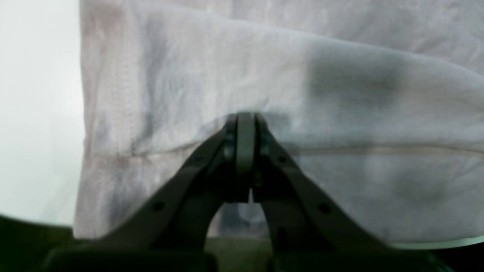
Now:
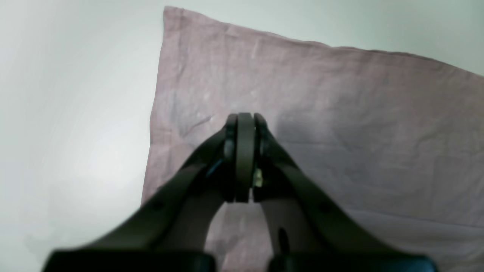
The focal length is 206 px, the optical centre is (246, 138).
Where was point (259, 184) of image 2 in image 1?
on the gripper
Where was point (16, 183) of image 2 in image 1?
out of view
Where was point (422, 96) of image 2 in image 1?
out of view
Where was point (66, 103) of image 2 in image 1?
out of view
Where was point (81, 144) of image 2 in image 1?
out of view
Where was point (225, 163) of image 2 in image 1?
on the gripper
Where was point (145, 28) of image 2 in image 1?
out of view
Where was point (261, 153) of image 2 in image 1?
on the gripper
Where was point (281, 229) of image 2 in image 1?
on the gripper
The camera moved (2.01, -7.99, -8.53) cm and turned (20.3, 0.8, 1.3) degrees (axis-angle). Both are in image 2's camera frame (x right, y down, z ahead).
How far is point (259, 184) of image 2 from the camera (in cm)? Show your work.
Same point in image 1: it moves with the camera, so can't triangulate
Depth ≈ 9.9 cm
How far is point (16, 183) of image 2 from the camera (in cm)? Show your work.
Same point in image 1: out of view, so can't triangulate
Depth ≈ 16.6 cm
